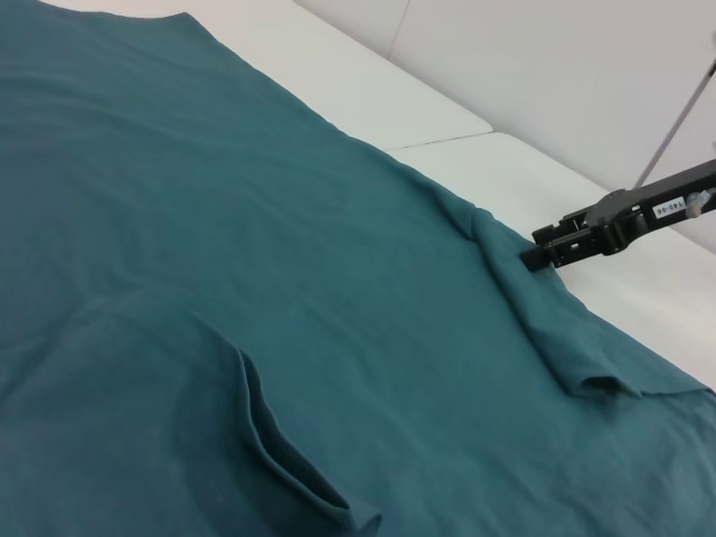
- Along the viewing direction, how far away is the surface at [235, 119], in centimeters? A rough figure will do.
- Around 59 cm.
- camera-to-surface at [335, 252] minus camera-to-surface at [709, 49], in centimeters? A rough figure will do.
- Around -22 cm.
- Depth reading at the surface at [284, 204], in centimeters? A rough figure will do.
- Around 50 cm.
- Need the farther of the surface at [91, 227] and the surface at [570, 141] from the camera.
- The surface at [570, 141].
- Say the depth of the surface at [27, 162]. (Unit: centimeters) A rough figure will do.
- Around 43 cm.
